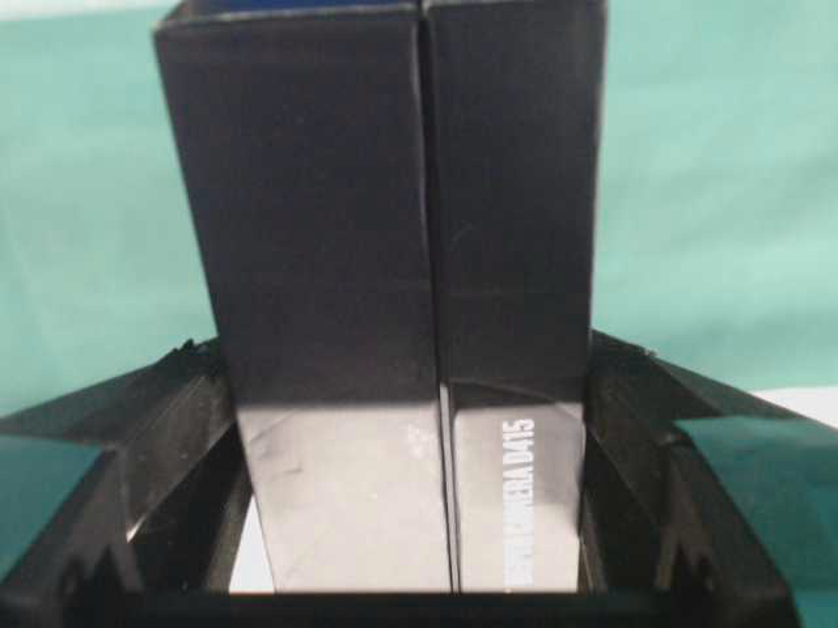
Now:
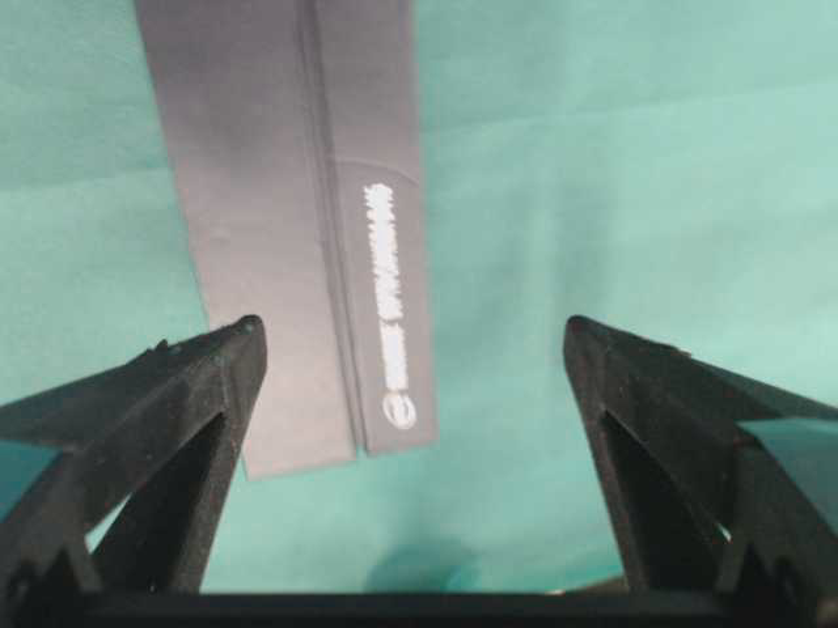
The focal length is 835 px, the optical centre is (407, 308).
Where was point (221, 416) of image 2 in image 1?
on the gripper
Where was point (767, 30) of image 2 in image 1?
[626, 47]
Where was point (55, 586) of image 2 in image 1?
on the gripper
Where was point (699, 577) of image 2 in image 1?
on the gripper
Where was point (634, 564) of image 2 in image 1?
on the gripper
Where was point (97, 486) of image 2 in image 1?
on the gripper
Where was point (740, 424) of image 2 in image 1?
on the gripper
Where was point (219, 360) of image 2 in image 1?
on the gripper
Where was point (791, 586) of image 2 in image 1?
on the gripper
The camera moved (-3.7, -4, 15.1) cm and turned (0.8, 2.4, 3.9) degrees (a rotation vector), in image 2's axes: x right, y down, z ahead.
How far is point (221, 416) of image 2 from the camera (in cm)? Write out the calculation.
Same point in image 1: it moves with the camera, so can't triangulate
Estimated depth ≈ 14.4 cm
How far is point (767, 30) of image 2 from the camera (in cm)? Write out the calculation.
Same point in image 1: (626, 47)
Lens distortion: small
Without the rotation = (626, 47) rotated by (-0.8, -2.4, -3.9) degrees = (571, 49)
Parallax in x = 571 - 767 = -196 px
Pixels from centre = 571 - 407 = 164 px
Depth = (focal length · move right - pixels from centre · move ahead) / parallax = (835 · (-3.7) - 164 · 15.1) / (-196) = (-3089.5 - 2476.4) / (-196) = -5565.9 / (-196) = 28.4 cm
